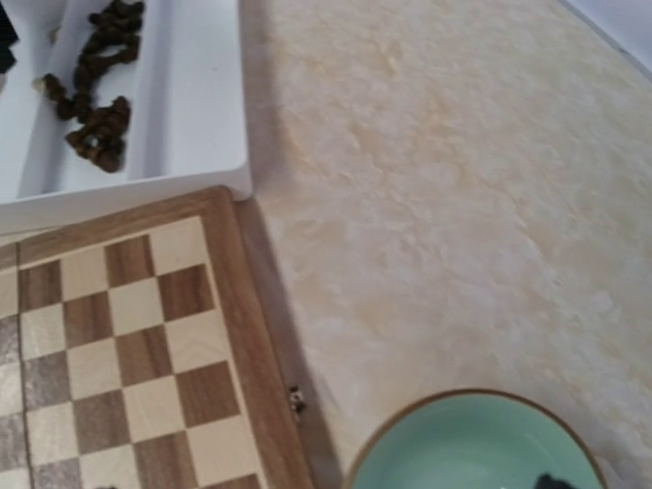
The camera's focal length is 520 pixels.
Question: What's nearer the camera in this picture, the spot at pixel [75, 409] or the spot at pixel [515, 20]?
Answer: the spot at pixel [75, 409]

Question: What is the distance between the camera and the spot at pixel [169, 86]?
Answer: around 40.9 cm

Question: how far away is the spot at pixel [329, 377] from the camera in this shot
Answer: around 29.1 cm

Question: In the actual world, the spot at pixel [329, 377] is how far from the spot at pixel [75, 409]?
Answer: around 14.1 cm

Question: Estimate depth: the spot at pixel [128, 205].
Answer: around 33.1 cm

Question: Which one is deeper in the image, the spot at pixel [526, 144] or the spot at pixel [527, 408]?
Answer: the spot at pixel [526, 144]

Question: The spot at pixel [526, 144] to the spot at pixel [128, 205], how far?
Answer: around 29.1 cm

